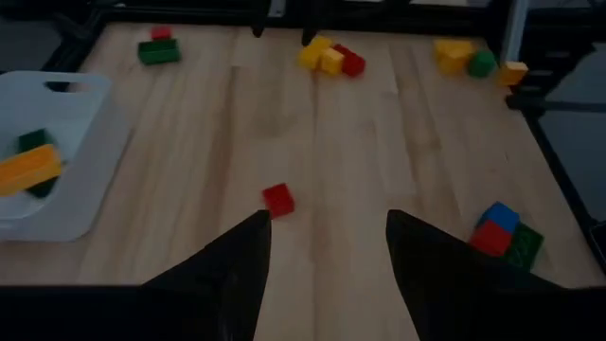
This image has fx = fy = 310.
Query: Should the end effector go left or right so it's aligned with the small red brick at (490, 238)?
a: left
b: right
Result: b
Query: Tell the distance of the fingers tips to the small yellow block at (32, 167).
a: 381 mm
b: 635 mm
Result: a
Query: How far past the fingertips, in the pointing direction, is the small red brick at (490, 238)?
a: 196 mm
b: 358 mm
Result: a
Query: Looking at the wrist feed, should the fingers be moved up or down to point at the small red brick at (490, 238)?
a: up
b: down
Result: b
